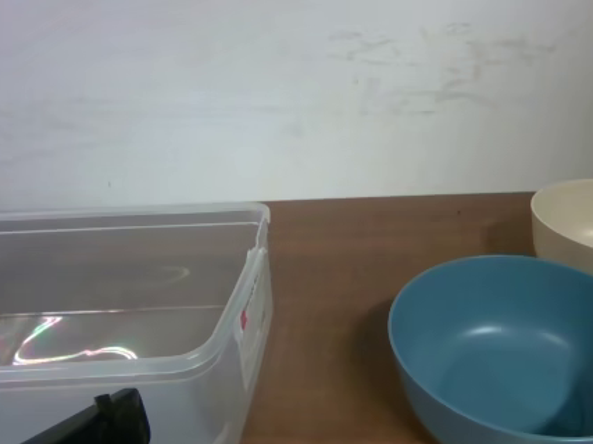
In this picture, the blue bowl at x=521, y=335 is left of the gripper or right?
right
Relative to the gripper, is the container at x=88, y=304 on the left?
yes
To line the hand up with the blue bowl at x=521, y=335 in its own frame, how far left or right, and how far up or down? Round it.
right 12cm; down 14cm
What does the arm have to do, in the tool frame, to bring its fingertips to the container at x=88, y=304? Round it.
left 26cm; down 15cm; forward 28cm
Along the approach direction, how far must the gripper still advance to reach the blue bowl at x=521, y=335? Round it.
22cm
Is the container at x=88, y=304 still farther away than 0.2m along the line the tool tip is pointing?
yes
